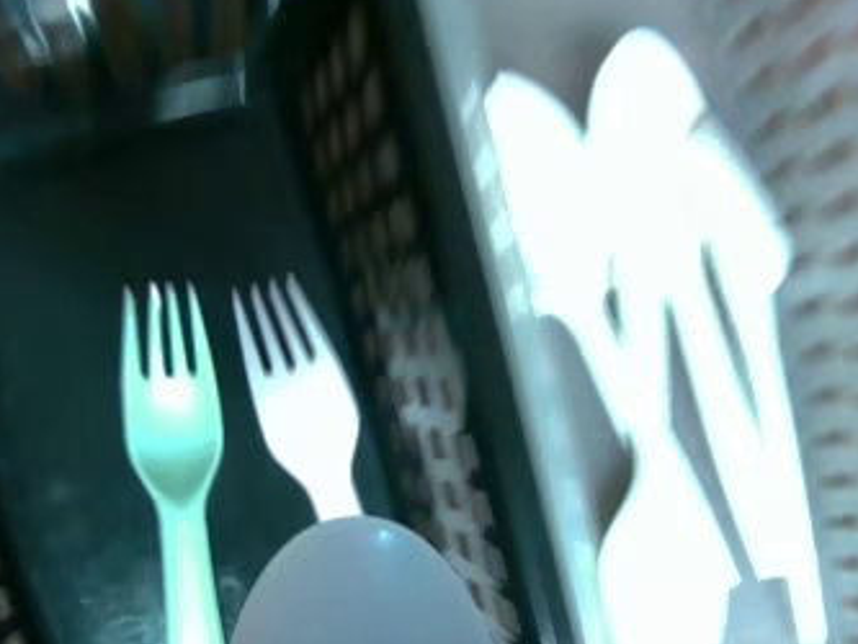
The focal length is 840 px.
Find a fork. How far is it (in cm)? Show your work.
Pixel: (300, 390)
Edges: (259, 412), (348, 388)
Apparent size = √((348 − 259)² + (412 − 388)²) = 92 px
Actual size ≈ 2.5 cm
Distance = focal length × actual size ÷ apparent size = 840 × 2.5 ÷ 92 = 22.8 cm
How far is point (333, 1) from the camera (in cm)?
16.7
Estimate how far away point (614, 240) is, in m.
0.235
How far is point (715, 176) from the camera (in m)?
0.241
